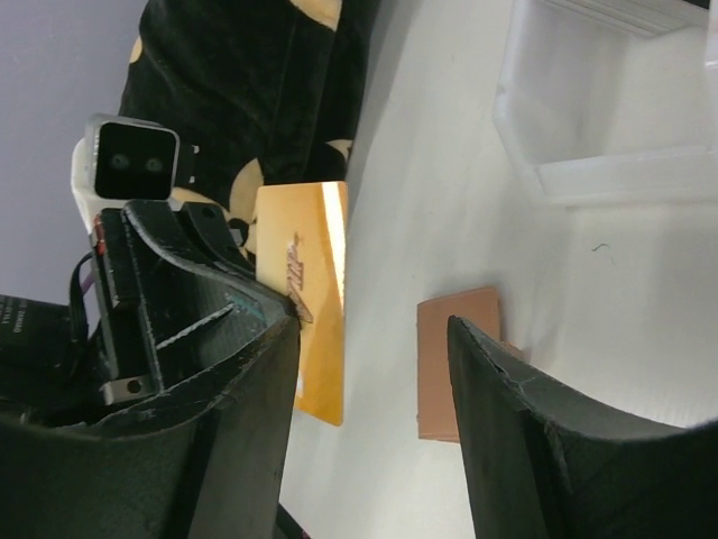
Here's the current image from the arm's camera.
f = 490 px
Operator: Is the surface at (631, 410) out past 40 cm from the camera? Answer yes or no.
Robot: No.
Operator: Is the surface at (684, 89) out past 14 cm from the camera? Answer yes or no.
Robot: Yes.
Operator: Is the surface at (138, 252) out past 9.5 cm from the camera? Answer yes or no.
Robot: Yes.
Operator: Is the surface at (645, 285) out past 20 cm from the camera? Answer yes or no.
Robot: Yes.
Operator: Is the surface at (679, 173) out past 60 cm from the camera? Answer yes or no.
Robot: No.
